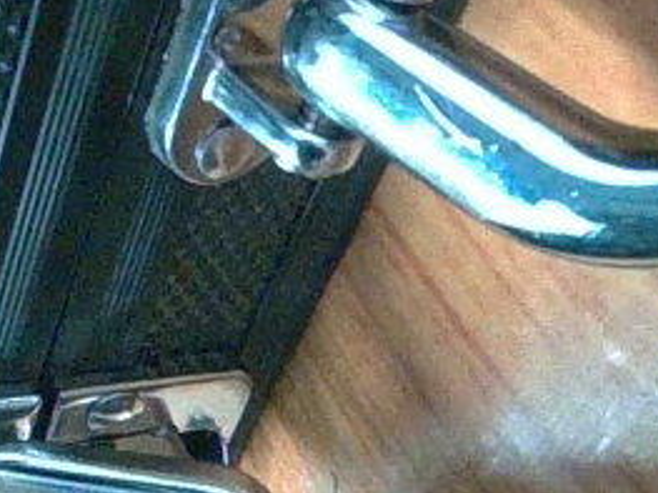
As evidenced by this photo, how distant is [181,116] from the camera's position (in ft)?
0.257

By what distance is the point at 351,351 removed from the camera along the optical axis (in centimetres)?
10.7

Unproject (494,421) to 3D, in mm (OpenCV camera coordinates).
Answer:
(15, 16, 91)

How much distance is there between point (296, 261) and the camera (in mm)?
104

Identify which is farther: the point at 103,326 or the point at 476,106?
the point at 103,326

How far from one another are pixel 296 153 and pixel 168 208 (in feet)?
0.066

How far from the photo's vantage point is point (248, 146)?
0.084 meters

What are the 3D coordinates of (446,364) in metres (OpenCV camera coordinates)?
(0.011, 0.011, 0.096)

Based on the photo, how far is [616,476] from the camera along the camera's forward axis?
0.263ft

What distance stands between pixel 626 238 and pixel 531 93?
0.038 feet

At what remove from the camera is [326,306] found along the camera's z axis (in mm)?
110

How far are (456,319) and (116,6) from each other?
0.043 meters

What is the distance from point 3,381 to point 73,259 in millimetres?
15

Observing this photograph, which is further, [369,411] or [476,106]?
[369,411]

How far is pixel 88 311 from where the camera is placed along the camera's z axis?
92mm

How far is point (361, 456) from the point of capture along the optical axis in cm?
10.6

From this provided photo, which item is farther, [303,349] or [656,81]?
[303,349]

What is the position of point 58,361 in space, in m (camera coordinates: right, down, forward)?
(-0.026, 0.011, 0.094)

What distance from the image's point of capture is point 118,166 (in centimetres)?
8.2

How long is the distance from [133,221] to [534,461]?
4.1 centimetres
